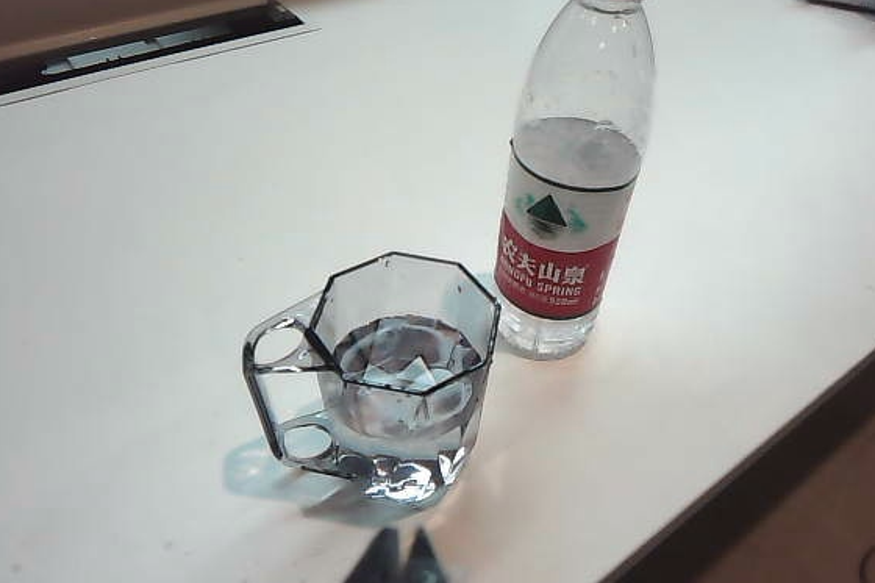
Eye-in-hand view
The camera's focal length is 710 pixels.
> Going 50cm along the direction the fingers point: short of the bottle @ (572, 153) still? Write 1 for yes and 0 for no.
0
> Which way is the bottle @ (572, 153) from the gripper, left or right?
Right.
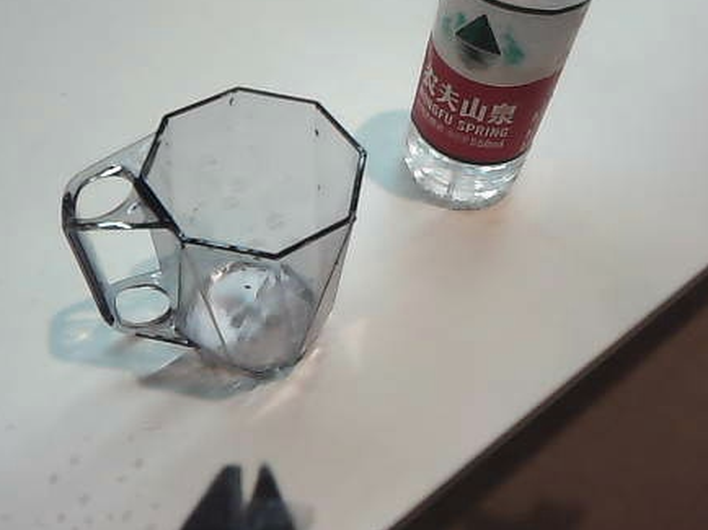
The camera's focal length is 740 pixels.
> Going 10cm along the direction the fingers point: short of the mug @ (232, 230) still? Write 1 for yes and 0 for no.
1
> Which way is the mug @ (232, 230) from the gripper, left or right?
Left.
